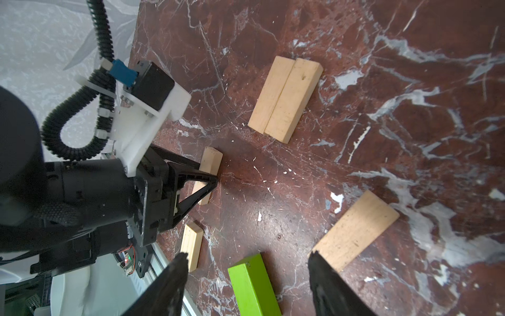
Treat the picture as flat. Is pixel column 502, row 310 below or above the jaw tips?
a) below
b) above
a) below
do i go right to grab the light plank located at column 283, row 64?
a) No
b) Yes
b) Yes
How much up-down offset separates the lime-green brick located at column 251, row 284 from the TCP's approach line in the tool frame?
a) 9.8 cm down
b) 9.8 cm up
a) 9.8 cm down
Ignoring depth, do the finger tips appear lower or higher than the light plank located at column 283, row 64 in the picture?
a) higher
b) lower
b) lower
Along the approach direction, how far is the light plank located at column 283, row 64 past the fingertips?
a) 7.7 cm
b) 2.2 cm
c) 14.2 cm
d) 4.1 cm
c) 14.2 cm
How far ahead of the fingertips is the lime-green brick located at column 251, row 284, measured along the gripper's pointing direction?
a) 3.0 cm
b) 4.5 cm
b) 4.5 cm
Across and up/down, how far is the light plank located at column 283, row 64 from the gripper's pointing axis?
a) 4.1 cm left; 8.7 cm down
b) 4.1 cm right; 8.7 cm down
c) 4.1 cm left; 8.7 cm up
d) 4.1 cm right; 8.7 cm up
d) 4.1 cm right; 8.7 cm up
